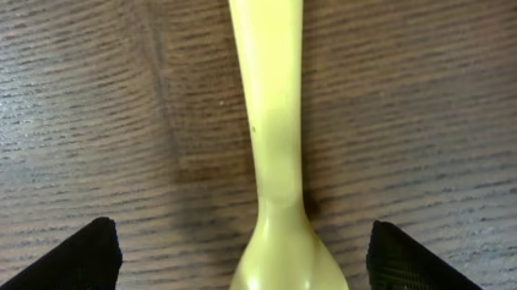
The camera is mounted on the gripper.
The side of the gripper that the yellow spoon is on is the right.
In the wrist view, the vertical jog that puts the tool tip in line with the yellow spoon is 0.017 m down.
